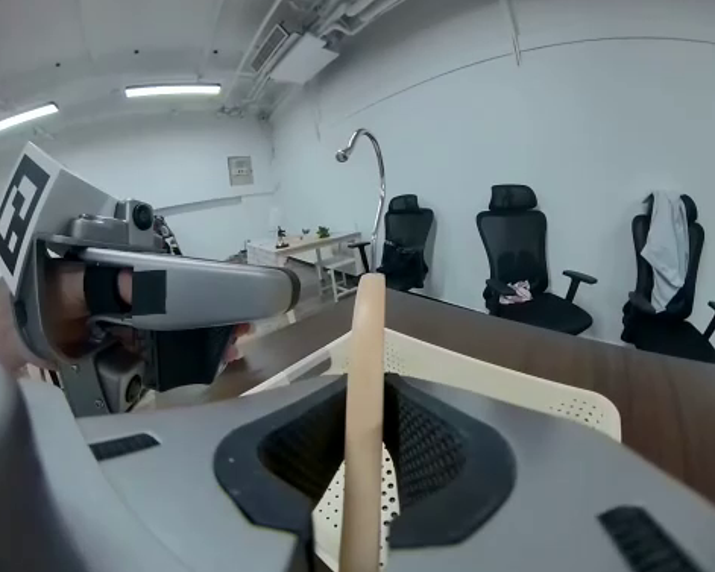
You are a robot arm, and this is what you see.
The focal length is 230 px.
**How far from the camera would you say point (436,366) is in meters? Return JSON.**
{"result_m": 0.31}

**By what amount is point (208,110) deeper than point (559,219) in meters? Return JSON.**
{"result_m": 1.86}

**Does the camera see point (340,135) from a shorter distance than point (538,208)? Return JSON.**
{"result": false}

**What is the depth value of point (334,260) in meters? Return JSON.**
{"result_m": 2.78}

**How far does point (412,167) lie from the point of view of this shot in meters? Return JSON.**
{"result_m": 1.95}

